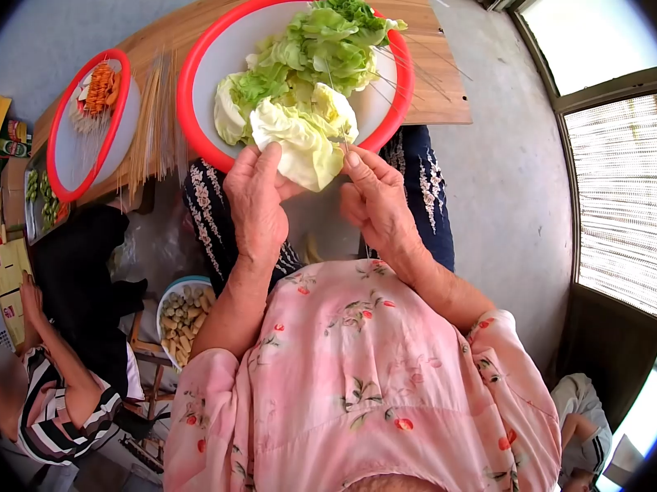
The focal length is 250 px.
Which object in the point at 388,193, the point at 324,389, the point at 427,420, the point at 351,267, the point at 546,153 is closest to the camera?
the point at 427,420

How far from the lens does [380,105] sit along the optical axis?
40.2 centimetres

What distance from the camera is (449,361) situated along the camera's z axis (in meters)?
0.20

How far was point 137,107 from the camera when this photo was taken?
39.4 centimetres

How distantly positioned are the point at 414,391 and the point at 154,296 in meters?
0.96

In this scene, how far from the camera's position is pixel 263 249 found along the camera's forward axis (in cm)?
24.1

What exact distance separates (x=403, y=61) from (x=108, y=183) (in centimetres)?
68.5

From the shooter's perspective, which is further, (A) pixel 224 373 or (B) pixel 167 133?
(B) pixel 167 133

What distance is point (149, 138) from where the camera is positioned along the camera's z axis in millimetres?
415

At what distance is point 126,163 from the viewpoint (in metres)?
0.42

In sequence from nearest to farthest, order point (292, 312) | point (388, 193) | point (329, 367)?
point (329, 367) → point (388, 193) → point (292, 312)

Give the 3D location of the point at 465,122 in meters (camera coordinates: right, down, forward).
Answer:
(0.283, -0.252, 0.419)

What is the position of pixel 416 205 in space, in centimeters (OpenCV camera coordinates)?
(16.0, -7.3, 43.7)

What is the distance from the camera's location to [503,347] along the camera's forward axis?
7.88 inches

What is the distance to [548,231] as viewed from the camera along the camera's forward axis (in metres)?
0.77

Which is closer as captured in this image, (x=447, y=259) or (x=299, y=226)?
(x=447, y=259)

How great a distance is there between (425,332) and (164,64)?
72.5 centimetres

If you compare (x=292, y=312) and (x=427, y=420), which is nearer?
(x=427, y=420)

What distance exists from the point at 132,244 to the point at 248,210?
0.83 m

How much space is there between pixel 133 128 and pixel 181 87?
9.45 inches

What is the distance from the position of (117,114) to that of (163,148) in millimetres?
140

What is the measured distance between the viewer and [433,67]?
0.40 m

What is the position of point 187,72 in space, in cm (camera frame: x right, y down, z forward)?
(-23.0, -28.3, 29.2)
